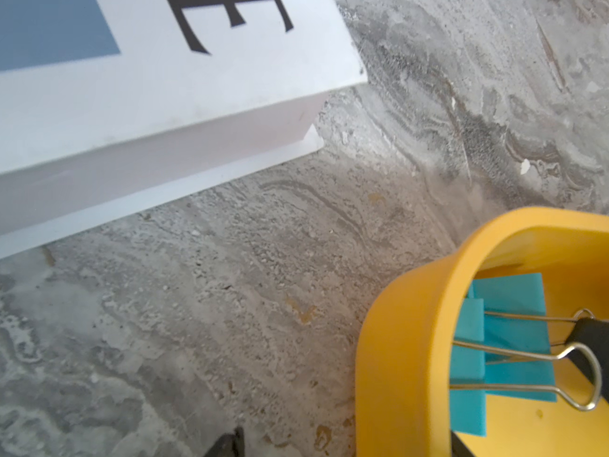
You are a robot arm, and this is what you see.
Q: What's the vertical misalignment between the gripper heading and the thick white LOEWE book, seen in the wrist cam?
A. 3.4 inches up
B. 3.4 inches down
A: A
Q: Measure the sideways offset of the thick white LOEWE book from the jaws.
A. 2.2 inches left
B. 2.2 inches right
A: A
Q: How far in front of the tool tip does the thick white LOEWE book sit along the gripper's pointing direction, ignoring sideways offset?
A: 0.6 inches
